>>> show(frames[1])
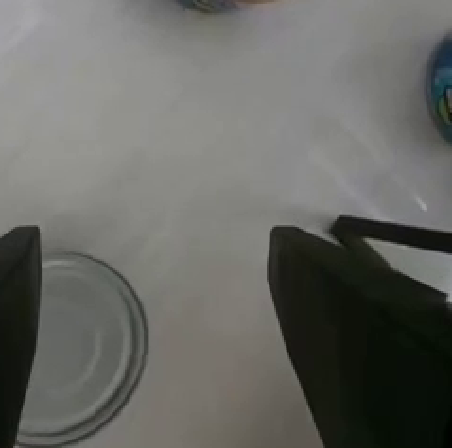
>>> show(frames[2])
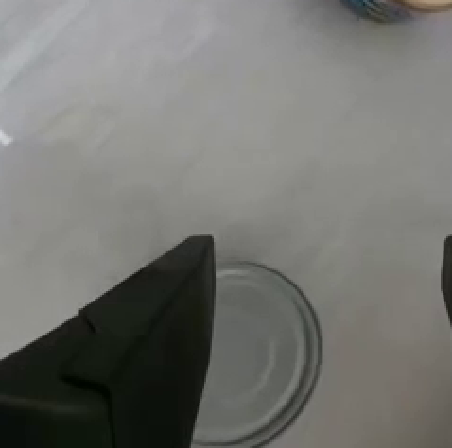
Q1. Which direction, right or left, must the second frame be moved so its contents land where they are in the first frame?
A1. left

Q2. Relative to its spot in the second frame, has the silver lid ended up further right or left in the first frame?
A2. left

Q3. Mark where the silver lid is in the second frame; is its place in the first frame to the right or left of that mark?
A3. left

